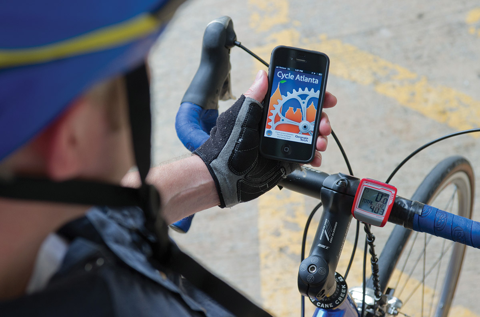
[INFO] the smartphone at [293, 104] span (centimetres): 11.3
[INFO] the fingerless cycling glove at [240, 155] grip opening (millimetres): 95
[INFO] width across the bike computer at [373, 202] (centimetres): 3.6
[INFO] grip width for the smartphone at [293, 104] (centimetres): 5.9
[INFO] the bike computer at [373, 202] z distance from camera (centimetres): 63.9
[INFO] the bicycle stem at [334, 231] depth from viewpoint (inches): 25.7
